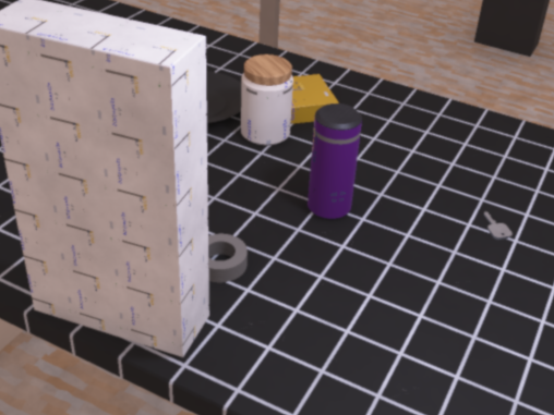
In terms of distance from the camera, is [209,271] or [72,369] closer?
[209,271]

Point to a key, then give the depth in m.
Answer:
(497,229), 0.893 m

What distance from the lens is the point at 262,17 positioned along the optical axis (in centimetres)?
249.4

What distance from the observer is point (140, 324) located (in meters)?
0.72

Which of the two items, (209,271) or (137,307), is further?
(209,271)

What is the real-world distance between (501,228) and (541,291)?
10.5 centimetres

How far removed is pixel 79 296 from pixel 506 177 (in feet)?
1.86

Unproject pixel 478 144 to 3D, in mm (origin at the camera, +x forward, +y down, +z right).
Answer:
(1046, -89, 283)

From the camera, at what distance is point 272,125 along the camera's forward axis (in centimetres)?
99.5

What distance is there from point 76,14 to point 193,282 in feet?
0.84

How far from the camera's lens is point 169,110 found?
56.2 centimetres

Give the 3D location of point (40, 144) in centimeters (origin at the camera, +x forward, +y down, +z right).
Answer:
(63.2, -5.2, -19.4)

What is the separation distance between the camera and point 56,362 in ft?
6.01

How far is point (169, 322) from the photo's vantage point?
2.317 feet

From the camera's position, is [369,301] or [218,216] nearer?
[369,301]

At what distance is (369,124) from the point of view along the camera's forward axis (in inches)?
42.28

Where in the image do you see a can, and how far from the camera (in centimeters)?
[334, 160], 84.3 centimeters

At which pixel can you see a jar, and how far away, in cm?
(266,99), 96.9 cm

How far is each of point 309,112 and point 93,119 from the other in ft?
1.67

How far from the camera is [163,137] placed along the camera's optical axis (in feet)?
1.90
